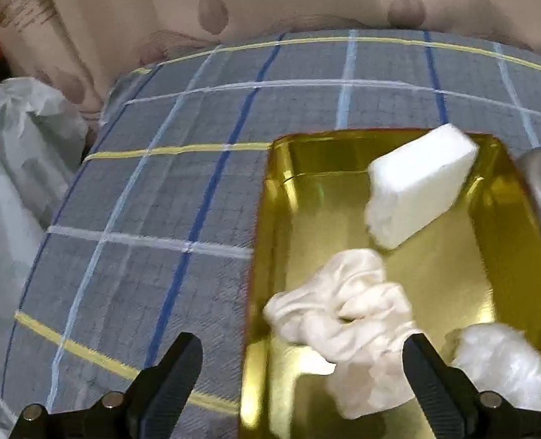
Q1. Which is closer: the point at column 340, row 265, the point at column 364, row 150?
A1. The point at column 340, row 265.

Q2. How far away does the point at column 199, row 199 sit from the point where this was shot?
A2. About 0.270 m.

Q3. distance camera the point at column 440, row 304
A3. About 0.174 m.

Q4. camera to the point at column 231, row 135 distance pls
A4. About 0.307 m.

